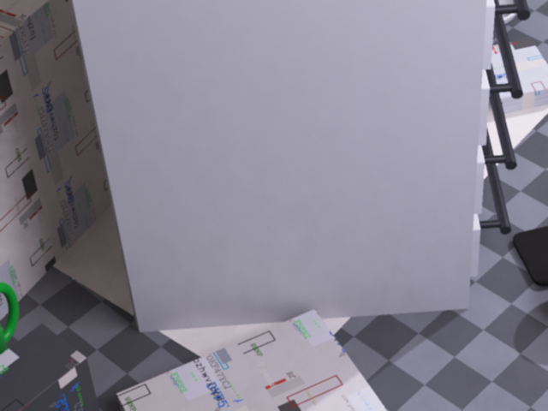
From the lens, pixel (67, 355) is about four feet away.
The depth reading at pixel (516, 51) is five feet.
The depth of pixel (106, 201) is five feet.
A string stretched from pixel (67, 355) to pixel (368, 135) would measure one foot.
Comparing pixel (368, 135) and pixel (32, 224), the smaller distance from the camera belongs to pixel (368, 135).
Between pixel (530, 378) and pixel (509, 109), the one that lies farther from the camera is pixel (509, 109).
